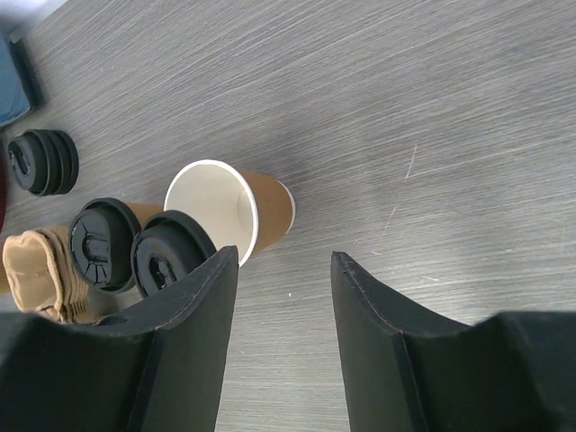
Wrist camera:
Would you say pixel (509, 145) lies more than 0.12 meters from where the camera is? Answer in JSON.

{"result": true}

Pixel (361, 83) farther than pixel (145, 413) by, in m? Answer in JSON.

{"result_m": 0.233}

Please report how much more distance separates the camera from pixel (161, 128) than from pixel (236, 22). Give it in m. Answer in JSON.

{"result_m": 0.056}

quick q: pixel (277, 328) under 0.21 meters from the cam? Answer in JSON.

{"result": false}

